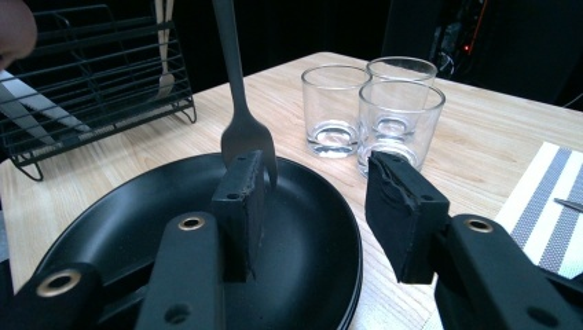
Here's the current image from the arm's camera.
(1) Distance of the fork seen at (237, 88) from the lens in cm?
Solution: 12.4 centimetres.
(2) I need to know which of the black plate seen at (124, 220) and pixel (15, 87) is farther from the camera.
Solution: Pixel (15, 87).
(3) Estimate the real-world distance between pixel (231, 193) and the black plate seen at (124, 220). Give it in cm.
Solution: 20.5 centimetres.
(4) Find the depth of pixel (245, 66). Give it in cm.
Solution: 133.0 centimetres.
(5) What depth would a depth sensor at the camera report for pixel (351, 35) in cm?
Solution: 142.7 centimetres.
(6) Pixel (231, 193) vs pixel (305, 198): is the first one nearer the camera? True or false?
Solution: True.
